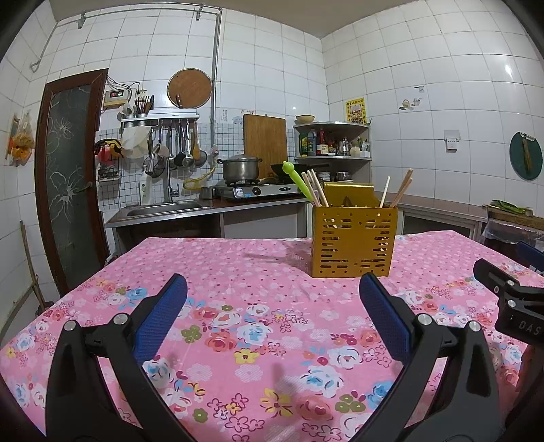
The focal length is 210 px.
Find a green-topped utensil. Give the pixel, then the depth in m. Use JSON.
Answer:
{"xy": [299, 180], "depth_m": 0.332}

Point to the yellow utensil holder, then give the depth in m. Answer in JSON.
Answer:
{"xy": [354, 240], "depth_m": 0.341}

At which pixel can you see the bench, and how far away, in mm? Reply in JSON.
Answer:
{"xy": [238, 272], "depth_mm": 377}

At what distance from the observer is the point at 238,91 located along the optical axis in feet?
5.142

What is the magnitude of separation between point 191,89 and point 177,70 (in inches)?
9.31

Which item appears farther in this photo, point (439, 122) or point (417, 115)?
point (417, 115)

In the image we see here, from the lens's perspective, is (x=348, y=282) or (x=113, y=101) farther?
(x=113, y=101)

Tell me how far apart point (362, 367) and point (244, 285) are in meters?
0.228

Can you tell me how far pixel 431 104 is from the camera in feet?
3.803

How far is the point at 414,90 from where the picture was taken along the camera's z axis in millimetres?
1250

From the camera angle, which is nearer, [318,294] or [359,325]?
[359,325]

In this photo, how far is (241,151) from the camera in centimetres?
168.8

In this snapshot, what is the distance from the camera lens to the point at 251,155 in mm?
1713

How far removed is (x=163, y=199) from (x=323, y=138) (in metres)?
1.469

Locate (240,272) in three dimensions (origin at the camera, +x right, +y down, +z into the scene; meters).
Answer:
(-0.059, 0.103, 0.380)

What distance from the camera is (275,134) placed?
1.807 meters

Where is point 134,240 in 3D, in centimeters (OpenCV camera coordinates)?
(-71.8, 12.4, 92.9)

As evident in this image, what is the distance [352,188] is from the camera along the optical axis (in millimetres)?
397

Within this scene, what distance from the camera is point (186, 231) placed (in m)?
1.076

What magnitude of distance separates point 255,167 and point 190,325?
4.022ft
